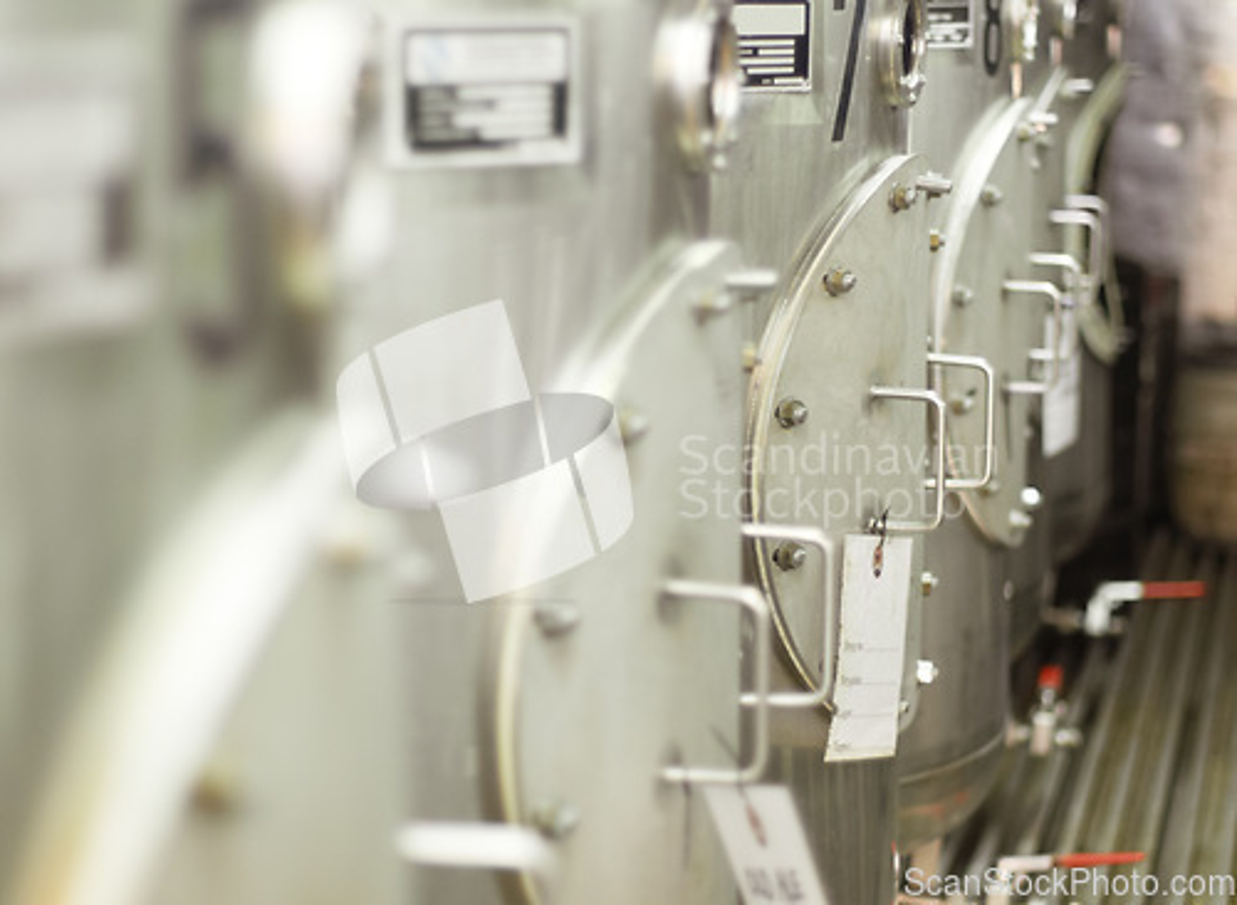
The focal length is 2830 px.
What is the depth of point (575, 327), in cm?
135.9
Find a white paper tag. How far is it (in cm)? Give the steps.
Position in the image: (869, 649)
Edge pixels: (857, 760), (879, 537)
Size in the image = sqrt((879 - 857)^2 + (760 - 537)^2) = 224 px
True size: about 15.0 cm
Depth = focal length * true size / size in the image = 2830 * 15.0 / 224 = 189.5 cm
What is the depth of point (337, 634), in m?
1.220
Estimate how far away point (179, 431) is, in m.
1.164
